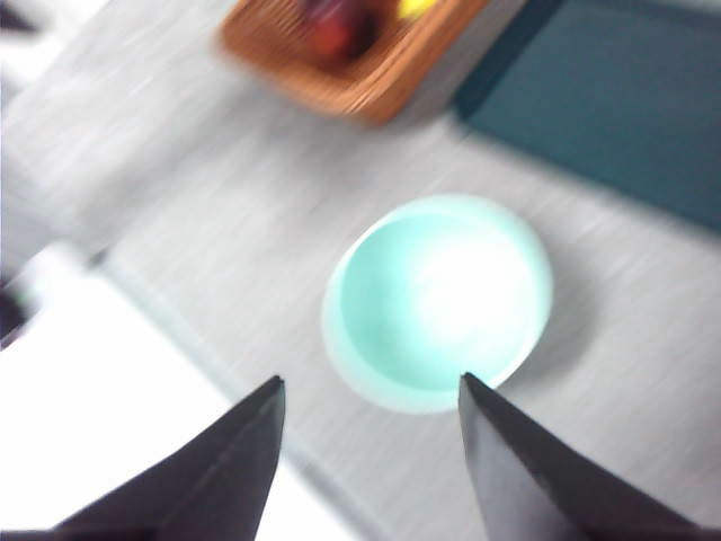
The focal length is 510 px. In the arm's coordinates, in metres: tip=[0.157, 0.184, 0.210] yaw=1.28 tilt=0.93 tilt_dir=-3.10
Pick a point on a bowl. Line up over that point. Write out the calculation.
Bowl: at (439, 295)
Going straight down, the gripper lands at: (512, 476)
Gap right in the picture ≈ -0.031 m
Gap up in the picture ≈ 0.111 m
Picture right, in the arm's axes = (cos(yaw), sin(yaw)) = (cos(1.28), sin(1.28)) = (0.287, 0.958)
Picture up, in the arm's axes = (-sin(yaw), cos(yaw)) = (-0.958, 0.287)
Move = gap right * picture right + gap up * picture up = -0.031 * (0.287, 0.958) + 0.111 * (-0.958, 0.287) = (-0.115, 0.002) m
Target = tip + move = (0.157, 0.184) + (-0.115, 0.002) = (0.042, 0.186) m
Length of the move = sqrt((-0.115)^2 + 0.002^2) = 0.115 m
Lined up to begin with (within 0.02 m)? 0.115 >= 0.02, so no
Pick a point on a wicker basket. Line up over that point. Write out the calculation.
Wicker basket: at (261, 30)
Going straight down, the gripper lands at: (512, 476)
Gap right in the picture ≈ -0.162 m
Gap up in the picture ≈ 0.372 m
Picture right, in the arm's axes = (cos(yaw), sin(yaw)) = (cos(1.28), sin(1.28)) = (0.287, 0.958)
Picture up, in the arm's axes = (-sin(yaw), cos(yaw)) = (-0.958, 0.287)
Move = gap right * picture right + gap up * picture up = -0.162 * (0.287, 0.958) + 0.372 * (-0.958, 0.287) = (-0.403, -0.048) m
Target = tip + move = (0.157, 0.184) + (-0.403, -0.048) = (-0.246, 0.136) m
Length of the move = sqrt((-0.403)^2 + (-0.048)^2) = 0.406 m
Lined up to begin with (within 0.02 m)? 0.406 >= 0.02, so no
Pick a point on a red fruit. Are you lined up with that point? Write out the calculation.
Red fruit: at (341, 27)
Going straight down, the gripper lands at: (512, 476)
Gap right in the picture ≈ -0.081 m
Gap up in the picture ≈ 0.332 m
Picture right, in the arm's axes = (cos(yaw), sin(yaw)) = (cos(1.28), sin(1.28)) = (0.287, 0.958)
Picture up, in the arm's axes = (-sin(yaw), cos(yaw)) = (-0.958, 0.287)
Move = gap right * picture right + gap up * picture up = -0.081 * (0.287, 0.958) + 0.332 * (-0.958, 0.287) = (-0.341, 0.018) m
Target = tip + move = (0.157, 0.184) + (-0.341, 0.018) = (-0.184, 0.202) m
Length of the move = sqrt((-0.341)^2 + 0.018^2) = 0.341 m
Lined up (within 0.02 m)? 0.341 >= 0.02, so no
